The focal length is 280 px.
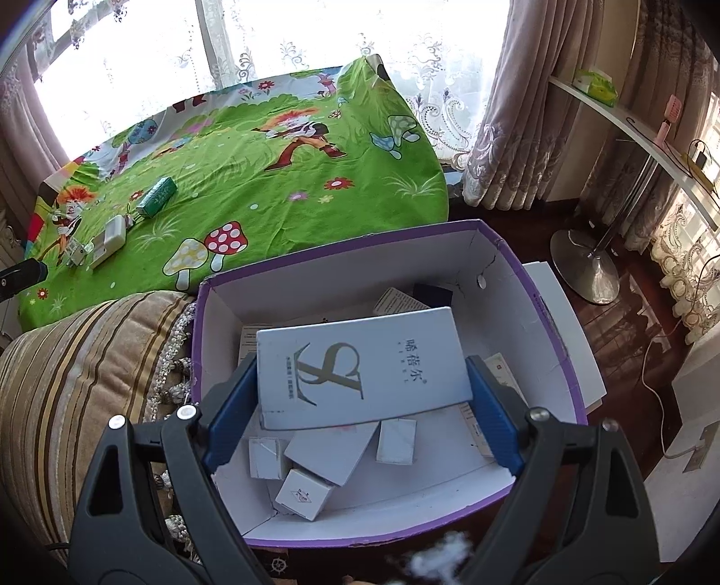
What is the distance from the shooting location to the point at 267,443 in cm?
22.0

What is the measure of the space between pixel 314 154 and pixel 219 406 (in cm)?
38.3

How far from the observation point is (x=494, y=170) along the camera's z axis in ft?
2.920

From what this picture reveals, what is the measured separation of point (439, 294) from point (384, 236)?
0.372 ft

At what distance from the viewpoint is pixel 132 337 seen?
16.2 cm

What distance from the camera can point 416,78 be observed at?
2.357 ft

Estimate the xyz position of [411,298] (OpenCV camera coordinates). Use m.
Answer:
(0.053, 0.021, 0.308)

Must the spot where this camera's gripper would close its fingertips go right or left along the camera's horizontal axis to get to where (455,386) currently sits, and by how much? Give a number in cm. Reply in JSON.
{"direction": "right", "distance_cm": 3.4}

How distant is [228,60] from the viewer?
1.685ft

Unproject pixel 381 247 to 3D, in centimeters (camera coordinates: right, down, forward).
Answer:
(1.7, -3.2, 27.2)

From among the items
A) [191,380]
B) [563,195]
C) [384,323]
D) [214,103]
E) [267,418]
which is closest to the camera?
[267,418]

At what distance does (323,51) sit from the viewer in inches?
22.65

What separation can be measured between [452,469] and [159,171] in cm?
68.0

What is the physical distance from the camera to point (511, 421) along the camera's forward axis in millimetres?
66

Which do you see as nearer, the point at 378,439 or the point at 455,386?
the point at 455,386

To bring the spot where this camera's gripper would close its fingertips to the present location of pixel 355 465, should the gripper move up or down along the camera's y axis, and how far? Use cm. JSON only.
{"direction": "down", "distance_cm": 13.4}

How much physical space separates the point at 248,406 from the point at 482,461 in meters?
0.265

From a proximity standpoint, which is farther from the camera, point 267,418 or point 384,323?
point 384,323

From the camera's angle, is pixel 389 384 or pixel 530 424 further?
pixel 389 384

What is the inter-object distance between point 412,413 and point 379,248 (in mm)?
196

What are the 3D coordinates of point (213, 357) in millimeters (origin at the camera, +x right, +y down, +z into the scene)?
(-142, 73, 226)

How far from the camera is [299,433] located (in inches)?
9.00

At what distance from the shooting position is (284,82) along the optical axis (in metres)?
0.570

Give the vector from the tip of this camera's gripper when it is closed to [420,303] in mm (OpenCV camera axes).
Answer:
(61, -10, 176)

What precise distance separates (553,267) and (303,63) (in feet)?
3.979

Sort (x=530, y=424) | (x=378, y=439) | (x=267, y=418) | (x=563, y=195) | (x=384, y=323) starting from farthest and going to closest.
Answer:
(x=563, y=195), (x=378, y=439), (x=384, y=323), (x=267, y=418), (x=530, y=424)

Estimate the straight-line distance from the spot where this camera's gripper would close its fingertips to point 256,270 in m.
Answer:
0.168
